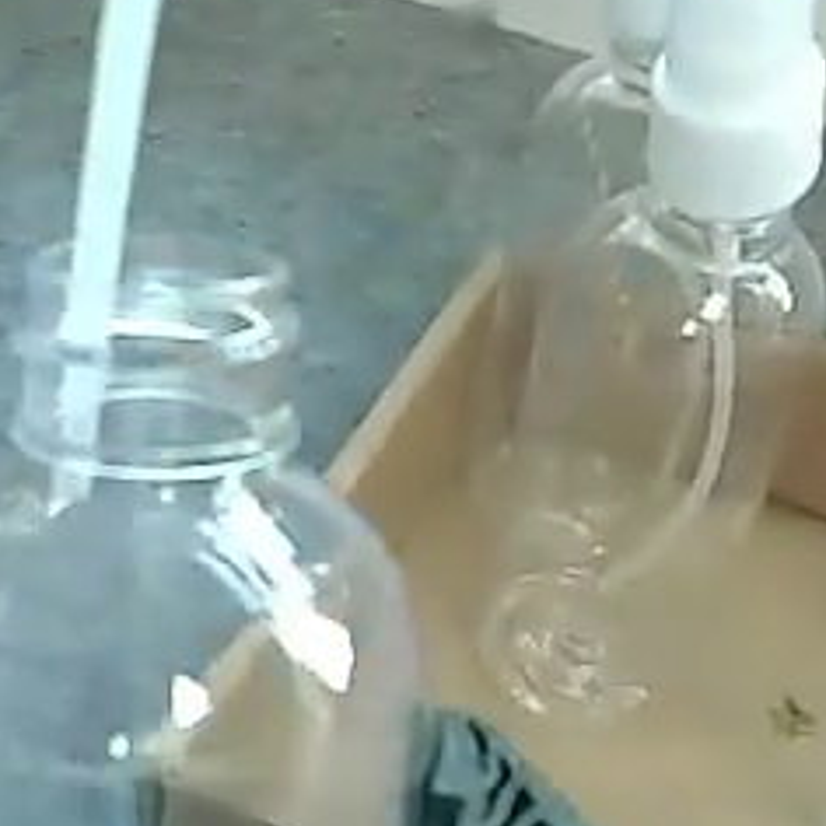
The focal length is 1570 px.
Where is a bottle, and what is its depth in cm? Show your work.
Position in the image: (677, 330)
Edge pixels: (562, 259), (810, 347)
Size in the image = sqrt((810 - 562)**2 + (347 - 259)**2) = 263 px
Real size ~ 3.9 cm
Depth = focal length * real size / size in the image = 1570 * 3.9 / 263 = 23.3 cm
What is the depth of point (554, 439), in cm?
27.2
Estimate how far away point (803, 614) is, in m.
0.300
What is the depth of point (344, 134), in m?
0.435
